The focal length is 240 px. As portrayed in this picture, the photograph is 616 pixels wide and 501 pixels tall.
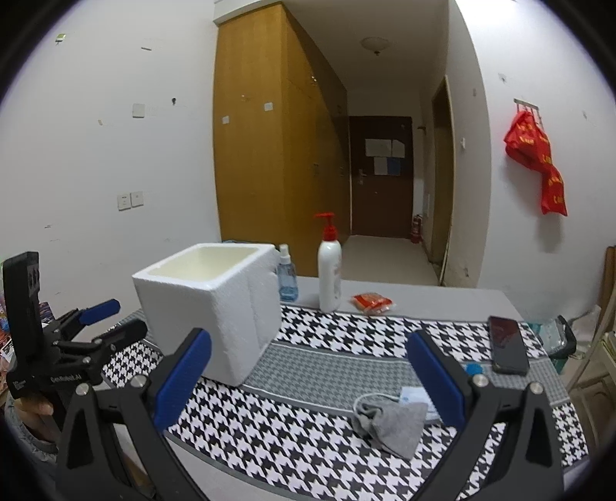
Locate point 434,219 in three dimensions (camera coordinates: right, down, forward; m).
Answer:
(1.520, -0.514, 2.522)

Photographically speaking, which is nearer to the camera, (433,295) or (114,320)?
(433,295)

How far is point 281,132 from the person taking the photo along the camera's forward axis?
1368 millimetres

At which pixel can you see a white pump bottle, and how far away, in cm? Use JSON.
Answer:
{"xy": [330, 270], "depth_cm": 45.1}

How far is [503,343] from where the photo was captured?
0.981 feet

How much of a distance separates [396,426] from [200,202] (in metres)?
1.703

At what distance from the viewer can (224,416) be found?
0.807 ft

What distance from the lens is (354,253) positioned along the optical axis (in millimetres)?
3153

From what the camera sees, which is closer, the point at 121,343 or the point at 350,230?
the point at 121,343

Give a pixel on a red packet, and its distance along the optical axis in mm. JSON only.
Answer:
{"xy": [372, 303], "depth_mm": 468}

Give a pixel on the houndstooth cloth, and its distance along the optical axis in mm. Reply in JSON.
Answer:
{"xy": [308, 432], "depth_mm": 229}

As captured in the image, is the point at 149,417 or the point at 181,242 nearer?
the point at 149,417

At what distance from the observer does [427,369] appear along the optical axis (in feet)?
0.274

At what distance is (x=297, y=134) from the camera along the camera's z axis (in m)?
1.589

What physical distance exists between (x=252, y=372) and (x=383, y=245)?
3.401 m

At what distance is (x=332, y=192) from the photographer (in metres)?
2.702

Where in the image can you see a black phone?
[508,345]

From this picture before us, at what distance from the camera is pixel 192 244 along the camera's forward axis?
1507mm

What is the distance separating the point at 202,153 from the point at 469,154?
6.279 feet

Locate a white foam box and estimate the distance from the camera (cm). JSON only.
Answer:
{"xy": [212, 305], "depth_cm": 24.5}

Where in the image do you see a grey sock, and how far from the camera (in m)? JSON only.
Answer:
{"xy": [393, 424], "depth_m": 0.206}

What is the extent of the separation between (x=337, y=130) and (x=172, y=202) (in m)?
2.351

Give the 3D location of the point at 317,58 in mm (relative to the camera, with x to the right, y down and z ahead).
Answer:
(98, -2150, 1804)
